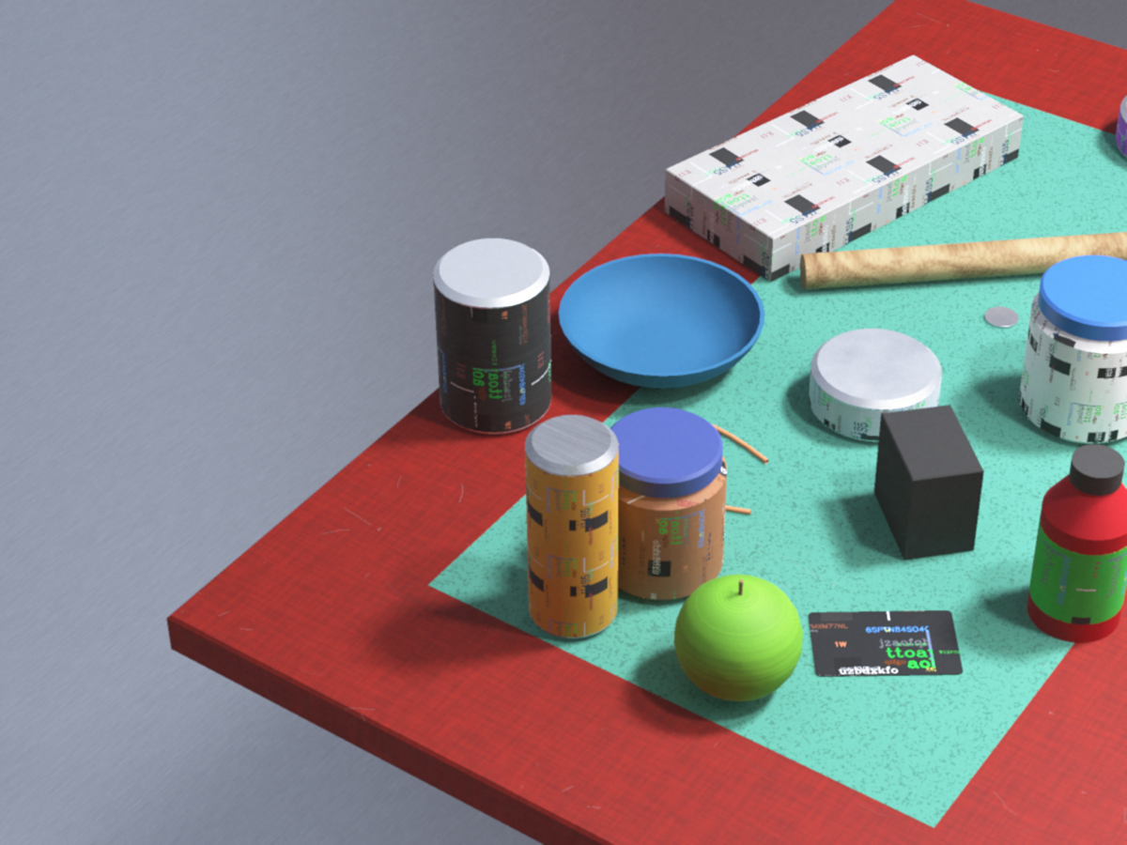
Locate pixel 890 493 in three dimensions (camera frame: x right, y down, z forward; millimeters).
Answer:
(202, 44, 1517)

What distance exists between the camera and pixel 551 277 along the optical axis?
2947mm

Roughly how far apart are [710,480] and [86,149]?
191.8 centimetres

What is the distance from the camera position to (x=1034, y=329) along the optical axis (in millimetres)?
1568

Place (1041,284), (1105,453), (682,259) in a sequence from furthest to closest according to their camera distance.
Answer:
1. (682,259)
2. (1041,284)
3. (1105,453)

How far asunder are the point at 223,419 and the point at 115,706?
17.69 inches

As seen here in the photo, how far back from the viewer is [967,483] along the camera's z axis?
147.6 cm

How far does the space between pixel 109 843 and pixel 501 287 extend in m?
0.94

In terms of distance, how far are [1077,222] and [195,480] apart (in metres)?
1.18

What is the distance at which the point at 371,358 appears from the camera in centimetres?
282.6

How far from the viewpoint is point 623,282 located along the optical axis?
5.584ft

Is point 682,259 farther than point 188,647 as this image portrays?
Yes

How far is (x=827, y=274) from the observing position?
1.71m

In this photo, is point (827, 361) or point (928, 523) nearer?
point (928, 523)

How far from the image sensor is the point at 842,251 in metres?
1.72

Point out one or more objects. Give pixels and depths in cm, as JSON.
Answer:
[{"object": "card", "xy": [884, 643], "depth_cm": 144.9}, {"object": "bottle", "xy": [1082, 549], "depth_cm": 140.5}]

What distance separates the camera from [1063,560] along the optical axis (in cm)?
141.6

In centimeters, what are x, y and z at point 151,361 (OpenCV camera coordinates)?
(-47.3, -7.1, 282.6)
